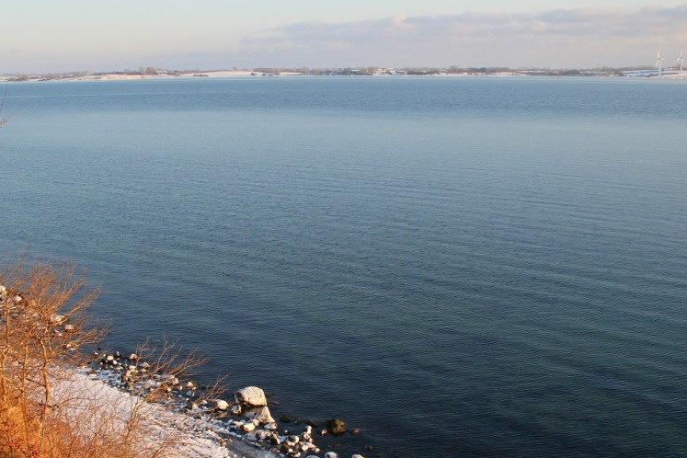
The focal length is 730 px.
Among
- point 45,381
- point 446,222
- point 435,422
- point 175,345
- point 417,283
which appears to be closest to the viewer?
point 45,381

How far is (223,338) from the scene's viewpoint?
110ft

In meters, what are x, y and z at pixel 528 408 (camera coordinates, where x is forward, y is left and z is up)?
(28.14, -7.03, -6.88)

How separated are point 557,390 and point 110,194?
146ft

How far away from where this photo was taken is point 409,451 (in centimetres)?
2538

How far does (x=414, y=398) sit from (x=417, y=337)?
5375 millimetres

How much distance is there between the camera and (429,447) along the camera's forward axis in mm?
25597

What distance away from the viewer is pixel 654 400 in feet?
93.9

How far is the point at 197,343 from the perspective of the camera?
33011mm

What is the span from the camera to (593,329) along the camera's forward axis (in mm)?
34656

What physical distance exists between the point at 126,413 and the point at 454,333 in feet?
52.8

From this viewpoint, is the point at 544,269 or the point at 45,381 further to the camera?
the point at 544,269

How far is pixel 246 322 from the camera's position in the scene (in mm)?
35407

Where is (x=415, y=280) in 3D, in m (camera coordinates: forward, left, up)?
(40.99, -3.95, -2.87)

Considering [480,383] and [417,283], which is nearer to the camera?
[480,383]

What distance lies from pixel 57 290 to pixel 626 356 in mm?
24660

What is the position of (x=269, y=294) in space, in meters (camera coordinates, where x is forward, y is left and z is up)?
(38.94, 4.00, -3.53)

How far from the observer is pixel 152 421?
20567 millimetres

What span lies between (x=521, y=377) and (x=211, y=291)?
17.2 metres

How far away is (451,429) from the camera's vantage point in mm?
26805

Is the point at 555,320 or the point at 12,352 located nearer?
the point at 12,352

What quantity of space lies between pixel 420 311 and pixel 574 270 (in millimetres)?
10648

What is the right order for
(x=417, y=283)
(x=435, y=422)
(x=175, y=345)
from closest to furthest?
1. (x=435, y=422)
2. (x=175, y=345)
3. (x=417, y=283)
